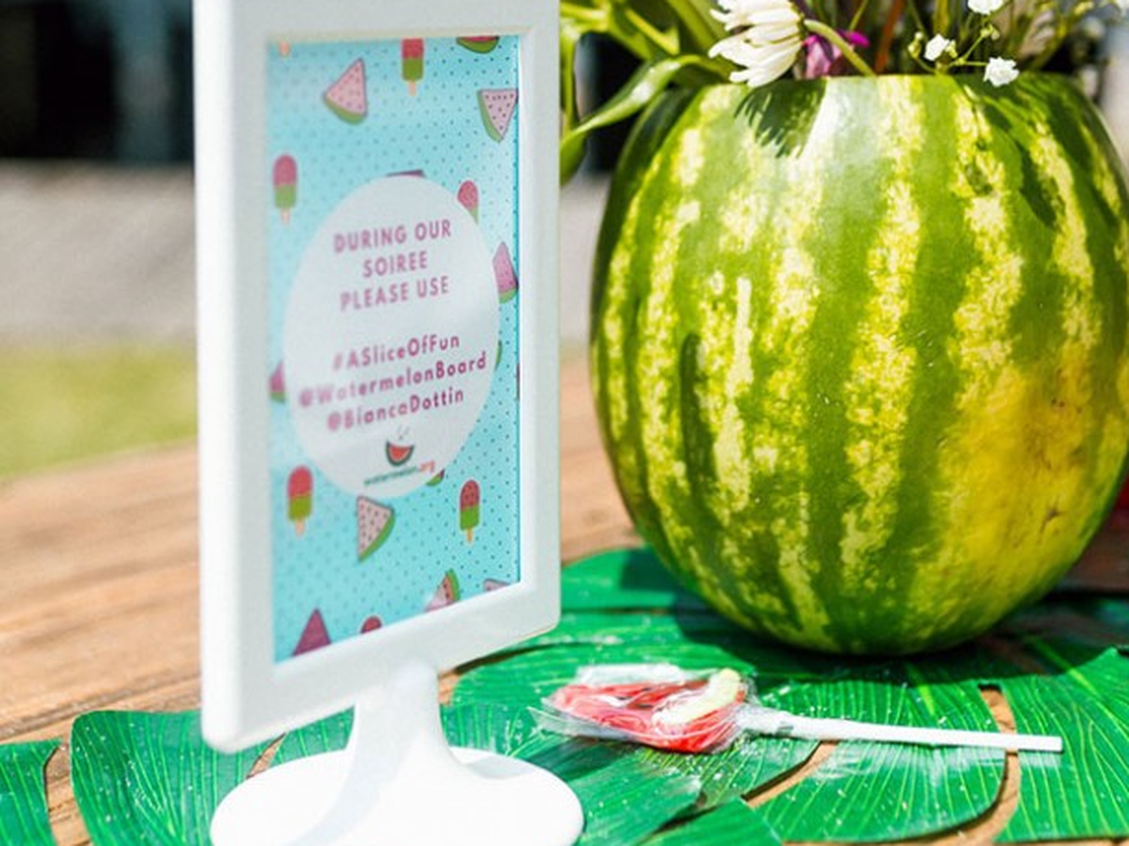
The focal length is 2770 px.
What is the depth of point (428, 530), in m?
0.691
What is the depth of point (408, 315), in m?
0.679
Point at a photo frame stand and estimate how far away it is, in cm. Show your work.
Location: (397, 800)
Opposite edges: (219, 808), (570, 793)
Size in the image = sqrt((570 - 219)**2 + (808 - 793)**2) = 351 px
True size ~ 8.7 cm
Distance = focal length * true size / size in the image = 2770 * 8.7 / 351 = 68.7 cm
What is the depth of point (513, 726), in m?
0.761
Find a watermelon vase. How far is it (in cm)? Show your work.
Location: (870, 348)
Opposite edges: (813, 645), (928, 74)
Size in the image = sqrt((928 - 813)**2 + (645 - 74)**2) = 582 px
True size ~ 16.5 cm
Distance = focal length * true size / size in the image = 2770 * 16.5 / 582 = 78.5 cm
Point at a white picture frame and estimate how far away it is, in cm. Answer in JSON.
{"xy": [369, 356], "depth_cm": 66.9}
